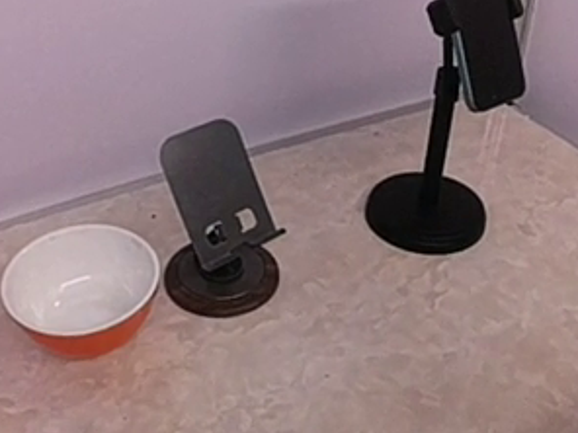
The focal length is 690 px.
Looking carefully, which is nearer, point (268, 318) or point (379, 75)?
point (268, 318)

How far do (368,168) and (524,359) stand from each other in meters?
0.283

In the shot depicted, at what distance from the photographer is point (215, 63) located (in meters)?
0.678

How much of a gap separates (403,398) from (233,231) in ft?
0.568

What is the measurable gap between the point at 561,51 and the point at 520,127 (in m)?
0.140

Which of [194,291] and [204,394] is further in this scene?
[194,291]

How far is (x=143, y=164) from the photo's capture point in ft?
2.290

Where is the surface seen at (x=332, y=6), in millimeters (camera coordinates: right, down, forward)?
(43, -223, 714)

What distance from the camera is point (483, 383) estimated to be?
0.474m

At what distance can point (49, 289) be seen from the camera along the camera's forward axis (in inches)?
19.83

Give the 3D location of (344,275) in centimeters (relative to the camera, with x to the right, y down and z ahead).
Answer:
(4.6, 4.9, 56.9)

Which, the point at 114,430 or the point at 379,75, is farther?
the point at 379,75

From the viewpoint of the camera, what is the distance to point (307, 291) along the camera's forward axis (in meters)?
0.555

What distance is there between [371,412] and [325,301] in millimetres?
116

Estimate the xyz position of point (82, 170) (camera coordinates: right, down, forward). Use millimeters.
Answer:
(-205, -43, 664)

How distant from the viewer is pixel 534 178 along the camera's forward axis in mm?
699

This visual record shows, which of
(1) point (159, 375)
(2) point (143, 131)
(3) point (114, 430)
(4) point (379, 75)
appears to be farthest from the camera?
(4) point (379, 75)

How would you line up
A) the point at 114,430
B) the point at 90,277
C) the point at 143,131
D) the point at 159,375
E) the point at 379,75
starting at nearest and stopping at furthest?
1. the point at 114,430
2. the point at 159,375
3. the point at 90,277
4. the point at 143,131
5. the point at 379,75

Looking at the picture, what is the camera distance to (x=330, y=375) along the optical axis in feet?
1.585

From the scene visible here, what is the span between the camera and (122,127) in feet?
2.173

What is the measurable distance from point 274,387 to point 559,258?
29.1 cm

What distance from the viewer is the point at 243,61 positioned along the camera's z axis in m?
0.694

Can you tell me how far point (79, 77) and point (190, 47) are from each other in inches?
4.45
